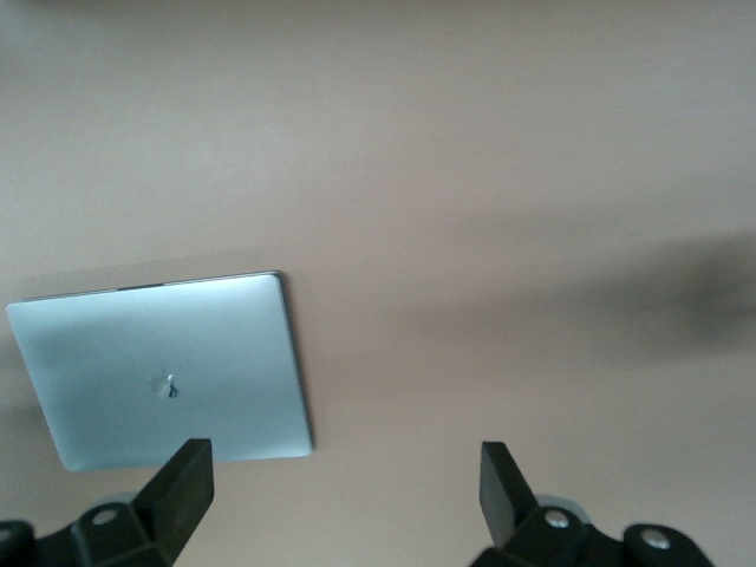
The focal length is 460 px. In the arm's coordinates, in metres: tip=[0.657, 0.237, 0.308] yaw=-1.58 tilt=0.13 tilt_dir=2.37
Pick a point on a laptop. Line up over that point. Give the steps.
Laptop: at (143, 369)
Going straight down, the gripper lands at: (393, 281)
Offset right in the image: about -0.276 m
Offset up in the image: about -0.098 m
Image right, in the arm's axes = (cos(yaw), sin(yaw)) = (cos(-1.58), sin(-1.58)) = (-0.009, -1.000)
Image up, in the arm's axes = (-sin(yaw), cos(yaw)) = (1.000, -0.009)
Move = offset right * image right + offset up * image up = -0.276 * (-0.009, -1.000) + (-0.098) * (1.000, -0.009) = (-0.096, 0.277) m
New position = tip + move = (0.657, 0.237) + (-0.096, 0.277) = (0.561, 0.514) m
Length of the move = sqrt((-0.096)^2 + 0.277^2) = 0.293 m
Lined up already (within 0.02 m)? 0.293 >= 0.02, so no
